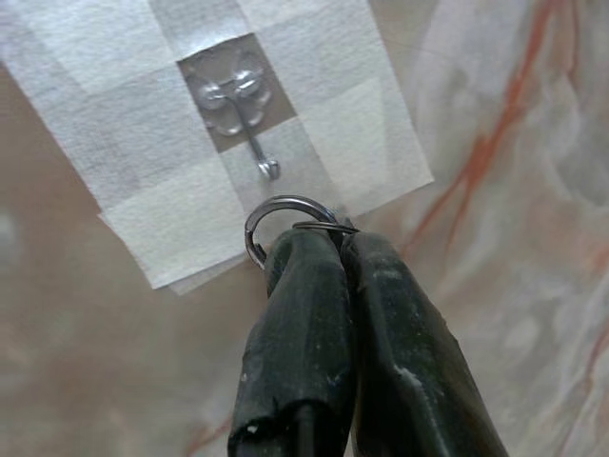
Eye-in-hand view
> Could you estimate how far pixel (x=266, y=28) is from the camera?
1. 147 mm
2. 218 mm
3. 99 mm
3.
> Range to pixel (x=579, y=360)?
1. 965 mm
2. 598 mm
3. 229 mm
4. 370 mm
3.
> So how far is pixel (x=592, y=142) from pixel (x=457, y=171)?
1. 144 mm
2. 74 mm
2.
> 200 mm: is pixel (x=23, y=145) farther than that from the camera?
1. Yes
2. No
2.
